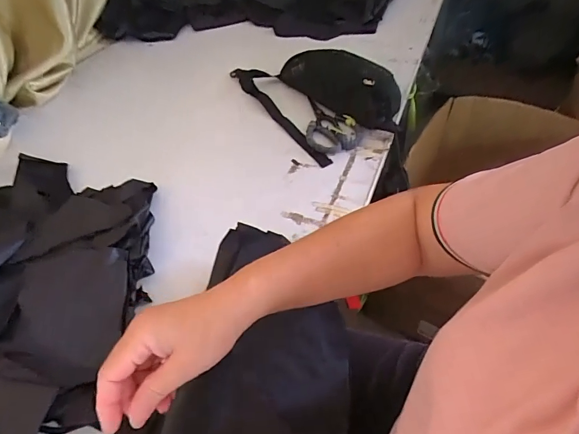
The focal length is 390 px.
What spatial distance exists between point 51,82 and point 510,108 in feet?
4.02

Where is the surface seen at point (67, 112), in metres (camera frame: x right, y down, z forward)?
(-0.541, -0.255, 0.959)

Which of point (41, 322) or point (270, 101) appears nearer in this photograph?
point (41, 322)

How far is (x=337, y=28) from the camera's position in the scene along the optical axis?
1.01 metres

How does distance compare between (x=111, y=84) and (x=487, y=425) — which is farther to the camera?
(x=111, y=84)

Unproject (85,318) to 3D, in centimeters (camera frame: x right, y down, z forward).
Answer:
(-26.3, 13.1, 50.6)

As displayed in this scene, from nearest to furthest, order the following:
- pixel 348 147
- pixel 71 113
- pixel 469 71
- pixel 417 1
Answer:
pixel 348 147, pixel 71 113, pixel 417 1, pixel 469 71

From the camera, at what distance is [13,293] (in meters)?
0.52

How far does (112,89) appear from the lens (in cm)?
116.1

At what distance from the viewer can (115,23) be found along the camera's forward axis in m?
1.03

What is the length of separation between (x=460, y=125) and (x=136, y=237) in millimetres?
997

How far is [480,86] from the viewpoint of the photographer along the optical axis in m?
1.75

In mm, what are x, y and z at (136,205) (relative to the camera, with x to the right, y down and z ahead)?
(-243, -18, 622)

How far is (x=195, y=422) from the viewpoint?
419 mm

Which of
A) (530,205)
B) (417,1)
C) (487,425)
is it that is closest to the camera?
(487,425)

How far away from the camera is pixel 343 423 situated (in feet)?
1.39

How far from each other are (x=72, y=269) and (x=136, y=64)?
776mm

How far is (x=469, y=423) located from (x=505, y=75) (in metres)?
1.87

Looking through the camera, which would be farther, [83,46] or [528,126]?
[528,126]

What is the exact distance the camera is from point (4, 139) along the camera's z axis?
0.80 m

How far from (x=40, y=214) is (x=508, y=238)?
0.70 meters

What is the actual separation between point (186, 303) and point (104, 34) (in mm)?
986

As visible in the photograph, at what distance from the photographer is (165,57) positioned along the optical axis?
1.11 metres
